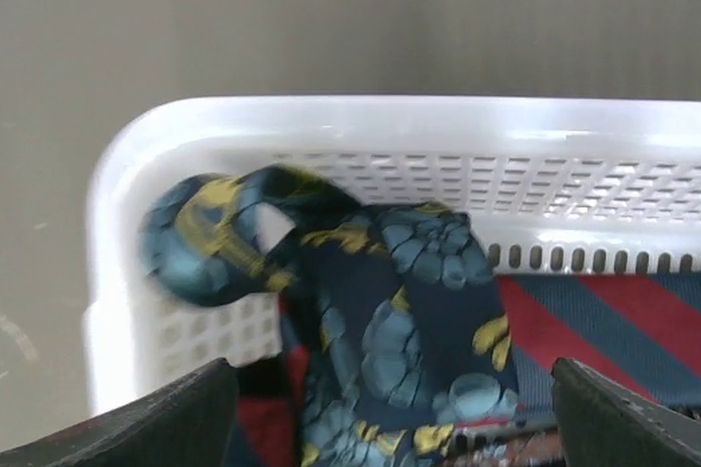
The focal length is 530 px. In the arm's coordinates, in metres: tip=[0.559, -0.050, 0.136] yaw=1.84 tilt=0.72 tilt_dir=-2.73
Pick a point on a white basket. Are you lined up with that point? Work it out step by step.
White basket: pixel (573, 186)
Going straight down, the gripper lands at: (407, 341)
Offset right in the picture ≈ 0.055 m
Offset up in the picture ≈ 0.053 m
Picture right, in the arm's axes = (cos(yaw), sin(yaw)) = (cos(1.84), sin(1.84)) = (-0.266, 0.964)
Picture up, in the arm's axes = (-sin(yaw), cos(yaw)) = (-0.964, -0.266)
Move = offset right × picture right + offset up × picture up = 0.055 × (-0.266, 0.964) + 0.053 × (-0.964, -0.266) = (-0.066, 0.039) m
Goal = tip + move = (0.559, -0.050) + (-0.066, 0.039) = (0.493, -0.011) m
Length of the move = √((-0.066)² + 0.039²) = 0.077 m
Lined up (within 0.02 m)? 0.077 ≥ 0.02, so no
